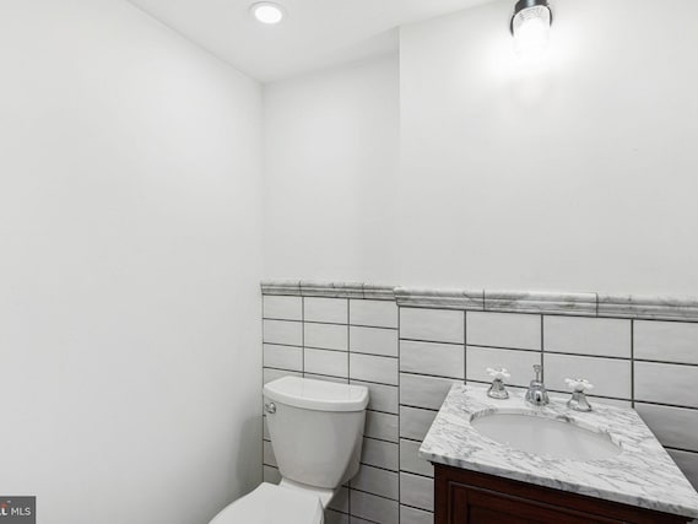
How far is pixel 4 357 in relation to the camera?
94cm

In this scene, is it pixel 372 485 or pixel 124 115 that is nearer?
pixel 124 115

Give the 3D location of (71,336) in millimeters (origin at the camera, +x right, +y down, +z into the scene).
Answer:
(-825, 223, 1085)

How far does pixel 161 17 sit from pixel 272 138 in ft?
2.24

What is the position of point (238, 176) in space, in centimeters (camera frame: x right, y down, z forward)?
(-53, -41, 176)

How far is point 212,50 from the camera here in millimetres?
1595

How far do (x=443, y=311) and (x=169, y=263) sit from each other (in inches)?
41.5

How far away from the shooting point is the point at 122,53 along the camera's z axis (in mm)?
1238

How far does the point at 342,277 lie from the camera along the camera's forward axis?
1.75m

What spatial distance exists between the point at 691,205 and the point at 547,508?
941mm

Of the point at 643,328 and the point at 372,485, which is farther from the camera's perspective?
the point at 372,485

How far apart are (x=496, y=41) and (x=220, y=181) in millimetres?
1221

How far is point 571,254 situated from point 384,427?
1.03m

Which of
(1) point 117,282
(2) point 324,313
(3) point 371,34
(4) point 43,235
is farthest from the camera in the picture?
(2) point 324,313

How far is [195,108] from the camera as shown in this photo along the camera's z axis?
1.52 m

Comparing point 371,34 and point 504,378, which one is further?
point 371,34

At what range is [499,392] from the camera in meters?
1.22

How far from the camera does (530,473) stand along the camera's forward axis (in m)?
0.81

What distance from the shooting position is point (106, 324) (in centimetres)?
118

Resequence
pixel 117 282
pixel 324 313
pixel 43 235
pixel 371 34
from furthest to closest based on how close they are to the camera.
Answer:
pixel 324 313 > pixel 371 34 > pixel 117 282 > pixel 43 235

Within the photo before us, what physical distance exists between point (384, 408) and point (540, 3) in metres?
1.60

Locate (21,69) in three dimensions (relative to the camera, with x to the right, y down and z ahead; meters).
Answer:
(-0.88, -0.52, 0.98)

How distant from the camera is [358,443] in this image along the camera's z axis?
1546 millimetres
